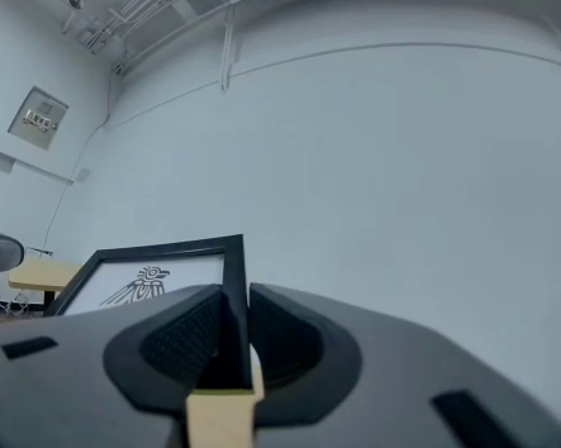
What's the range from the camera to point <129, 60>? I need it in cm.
Somewhere near 101.6 centimeters.
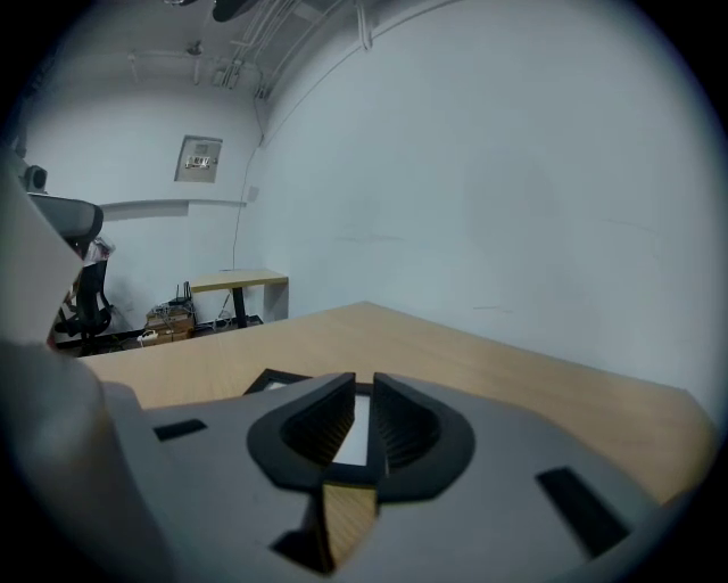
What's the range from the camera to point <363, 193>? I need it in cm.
Somewhere near 49.3 centimeters.
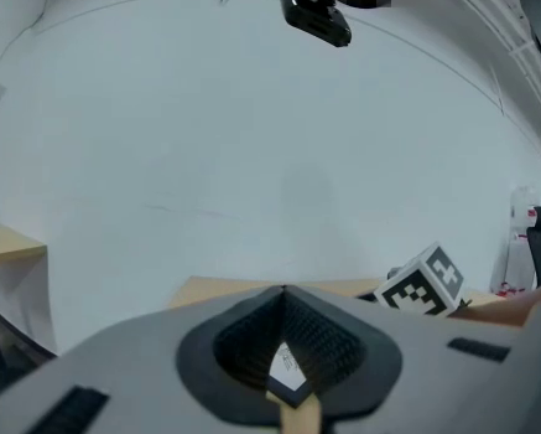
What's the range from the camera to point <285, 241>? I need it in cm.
Somewhere near 64.1 centimeters.
